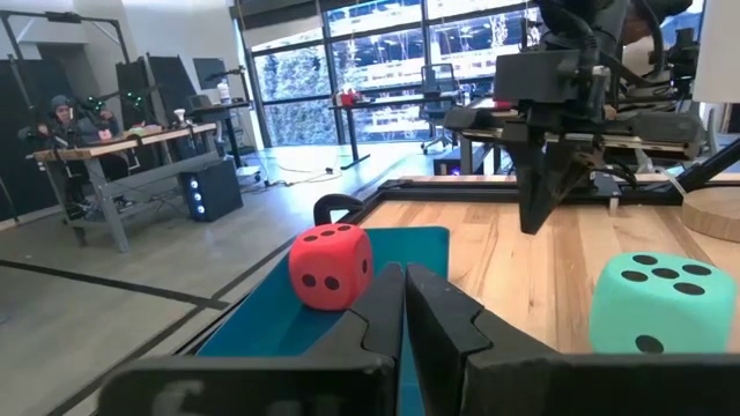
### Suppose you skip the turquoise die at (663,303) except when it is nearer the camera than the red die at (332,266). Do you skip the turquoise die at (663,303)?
no

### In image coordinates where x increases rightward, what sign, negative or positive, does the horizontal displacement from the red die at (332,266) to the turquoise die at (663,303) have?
positive

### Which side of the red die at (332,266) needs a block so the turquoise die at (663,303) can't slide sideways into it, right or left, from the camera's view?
right

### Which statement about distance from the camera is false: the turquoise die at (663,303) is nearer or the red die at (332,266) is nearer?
the red die is nearer

